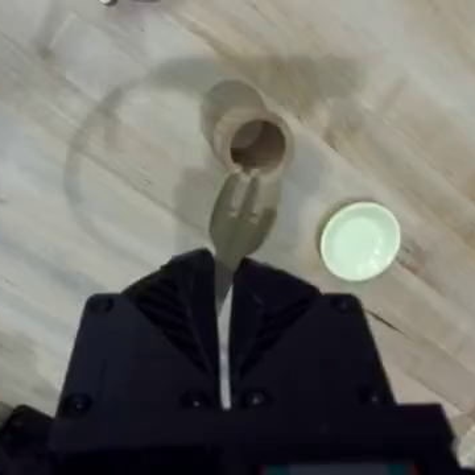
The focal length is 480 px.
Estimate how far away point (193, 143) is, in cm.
42.4
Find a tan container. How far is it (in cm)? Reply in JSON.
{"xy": [251, 136], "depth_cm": 39.9}
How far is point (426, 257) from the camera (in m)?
0.492
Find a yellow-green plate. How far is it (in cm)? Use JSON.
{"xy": [360, 240], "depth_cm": 46.9}
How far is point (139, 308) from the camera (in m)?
0.149
